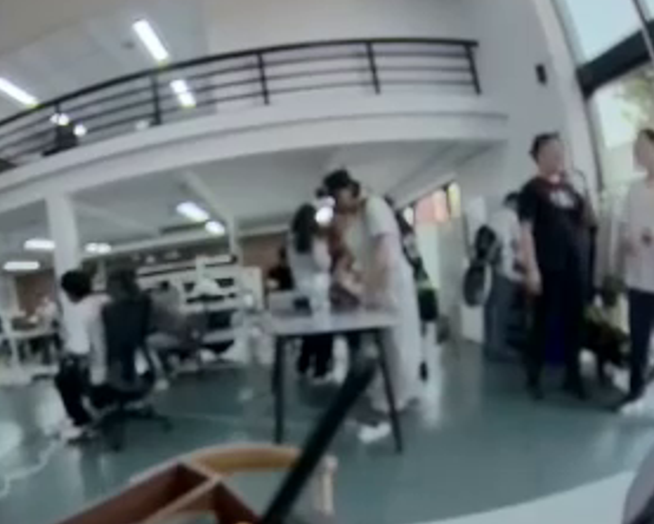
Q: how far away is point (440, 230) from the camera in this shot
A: Approx. 5070 mm.
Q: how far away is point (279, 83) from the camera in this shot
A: Approx. 3914 mm.
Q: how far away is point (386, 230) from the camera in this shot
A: Approx. 2105 mm.
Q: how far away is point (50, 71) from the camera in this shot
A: Approx. 5264 mm.
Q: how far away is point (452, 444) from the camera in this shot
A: Approx. 1868 mm.
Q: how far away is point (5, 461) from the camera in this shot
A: Approx. 1472 mm.
